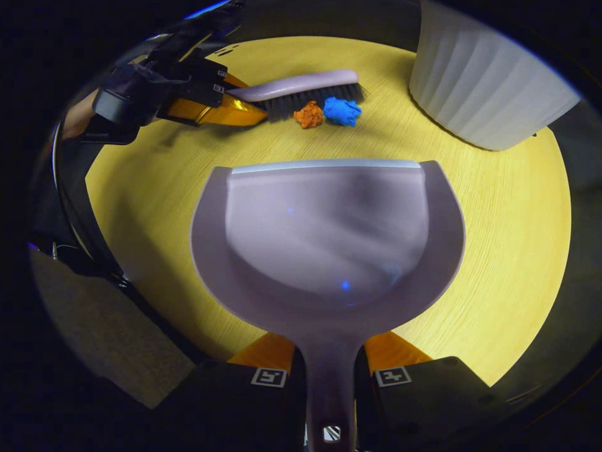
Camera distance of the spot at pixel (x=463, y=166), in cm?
16.8 cm
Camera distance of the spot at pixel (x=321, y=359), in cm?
9.0 cm
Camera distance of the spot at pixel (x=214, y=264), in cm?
15.0 cm
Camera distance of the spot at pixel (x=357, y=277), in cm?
15.6 cm
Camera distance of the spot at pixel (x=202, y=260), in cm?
14.1 cm
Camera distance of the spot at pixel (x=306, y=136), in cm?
21.1 cm
